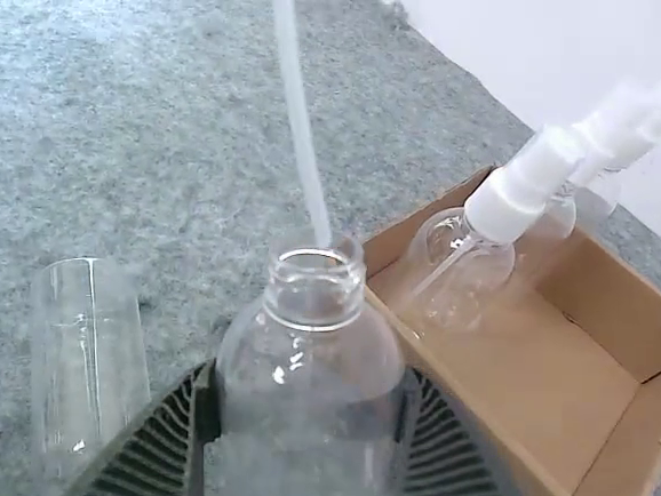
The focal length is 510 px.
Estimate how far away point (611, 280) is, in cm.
29.9
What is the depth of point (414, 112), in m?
0.418
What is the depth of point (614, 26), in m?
0.380
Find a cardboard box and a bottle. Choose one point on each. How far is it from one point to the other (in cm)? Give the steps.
Cardboard box: at (568, 388), depth: about 29.6 cm
Bottle: at (311, 366), depth: about 11.3 cm
Difference in the image plane: about 15.2 cm
Depth difference = 29.6 - 11.3 = 18.3 cm
Straight-line distance = sqrt(difference in the image plane^2 + depth difference^2) = sqrt(15.2^2 + 18.3^2) = 23.8 cm
